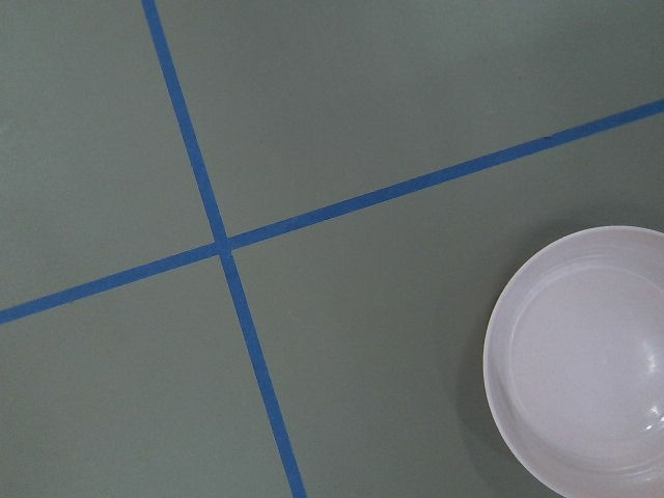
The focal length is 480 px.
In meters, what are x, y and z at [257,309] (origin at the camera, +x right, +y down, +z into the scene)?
(-0.057, 0.045, 0.368)

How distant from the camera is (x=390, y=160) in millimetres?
375

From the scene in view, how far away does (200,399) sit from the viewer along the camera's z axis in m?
0.36

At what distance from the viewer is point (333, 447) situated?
361 mm

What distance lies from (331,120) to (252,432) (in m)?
0.24

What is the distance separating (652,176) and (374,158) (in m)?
0.22

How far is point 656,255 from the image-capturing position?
35.5 centimetres

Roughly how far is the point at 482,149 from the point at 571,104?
0.260 ft

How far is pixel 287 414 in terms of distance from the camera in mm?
362

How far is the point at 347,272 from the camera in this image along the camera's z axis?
0.37 meters

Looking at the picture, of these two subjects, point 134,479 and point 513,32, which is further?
point 513,32

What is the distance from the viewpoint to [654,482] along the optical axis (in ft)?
1.14

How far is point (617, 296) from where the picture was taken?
36.2 centimetres

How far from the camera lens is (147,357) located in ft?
1.20

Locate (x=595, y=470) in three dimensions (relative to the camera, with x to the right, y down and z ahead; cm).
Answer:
(19.1, 16.0, 34.9)

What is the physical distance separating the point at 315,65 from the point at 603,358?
313 mm

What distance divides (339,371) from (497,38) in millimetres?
289

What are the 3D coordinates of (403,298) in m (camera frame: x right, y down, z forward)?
(0.054, 0.036, 0.368)

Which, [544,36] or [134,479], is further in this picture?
[544,36]

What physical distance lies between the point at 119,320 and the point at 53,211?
0.326ft
